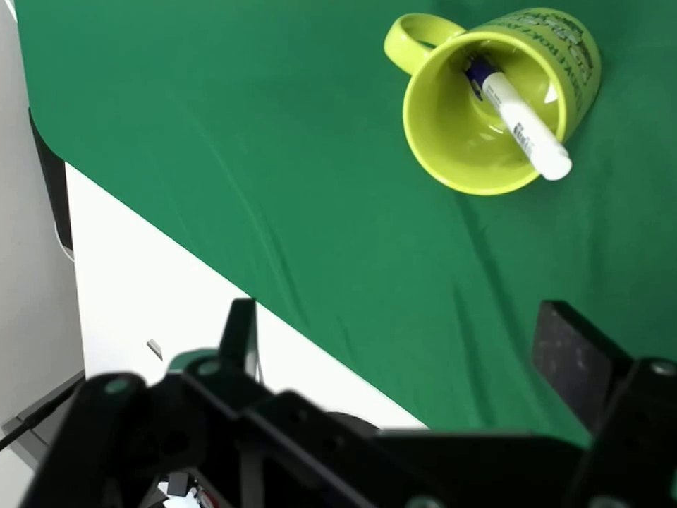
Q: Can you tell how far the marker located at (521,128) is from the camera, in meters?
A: 0.269 meters, roughly.
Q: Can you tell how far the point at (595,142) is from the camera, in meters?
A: 0.345 meters, roughly.
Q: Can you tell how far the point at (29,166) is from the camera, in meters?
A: 1.422 meters, roughly.
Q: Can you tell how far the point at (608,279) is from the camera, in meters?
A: 0.379 meters, roughly.
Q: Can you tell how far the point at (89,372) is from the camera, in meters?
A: 1.057 meters, roughly.
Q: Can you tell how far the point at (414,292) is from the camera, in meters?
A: 0.477 meters, roughly.
